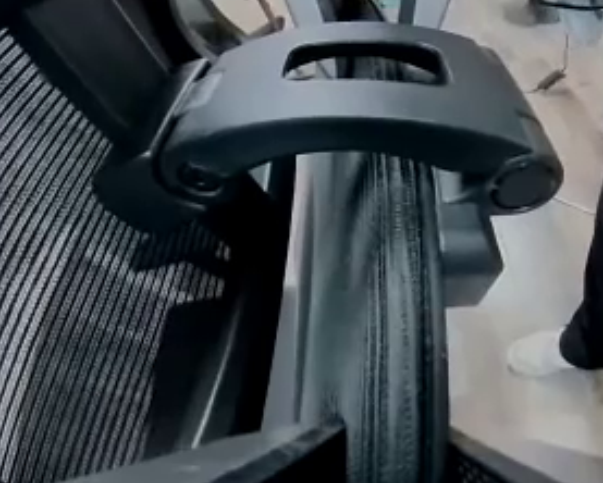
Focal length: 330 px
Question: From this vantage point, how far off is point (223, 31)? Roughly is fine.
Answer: approx. 159 centimetres

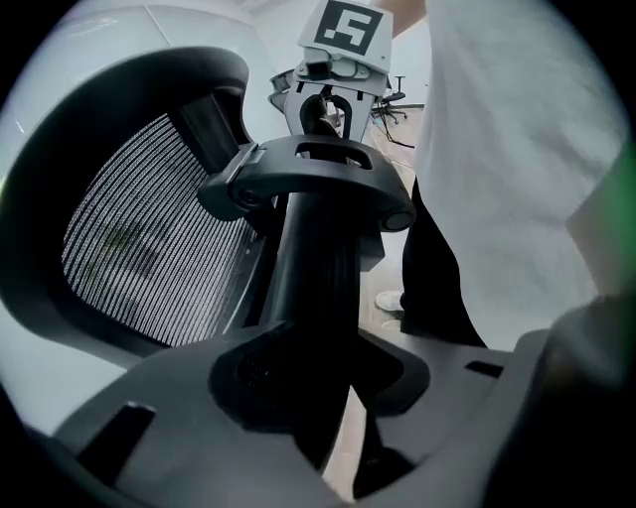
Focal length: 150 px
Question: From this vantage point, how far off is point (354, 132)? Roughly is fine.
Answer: approx. 15 centimetres

